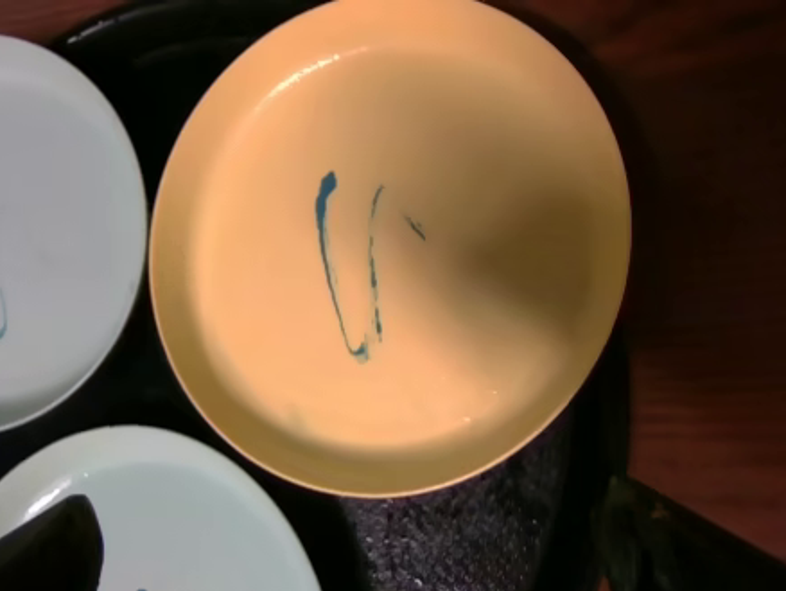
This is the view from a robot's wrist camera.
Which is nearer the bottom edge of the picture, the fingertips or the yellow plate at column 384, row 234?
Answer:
the fingertips
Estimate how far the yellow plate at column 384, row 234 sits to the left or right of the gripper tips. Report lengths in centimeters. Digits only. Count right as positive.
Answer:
1.9
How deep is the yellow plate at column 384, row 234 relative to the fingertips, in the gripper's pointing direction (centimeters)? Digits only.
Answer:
15.0
